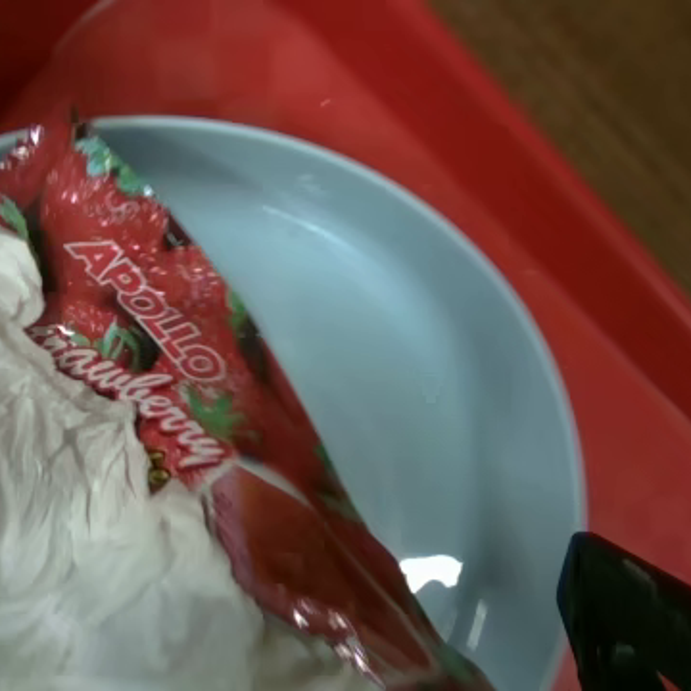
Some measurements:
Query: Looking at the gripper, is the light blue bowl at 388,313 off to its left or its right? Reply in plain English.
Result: In this image, the light blue bowl at 388,313 sits on the gripper's right.
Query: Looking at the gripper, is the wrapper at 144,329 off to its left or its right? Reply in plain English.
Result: In this image, the wrapper at 144,329 sits on the gripper's left.
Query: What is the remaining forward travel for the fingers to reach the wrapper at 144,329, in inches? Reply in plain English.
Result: The gripper's remaining advance to be level with the wrapper at 144,329 is 1.0 in.
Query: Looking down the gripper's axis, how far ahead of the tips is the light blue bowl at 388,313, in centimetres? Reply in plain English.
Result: Along the tool axis, the light blue bowl at 388,313 sits beyond the tool tip by 6.5 cm.
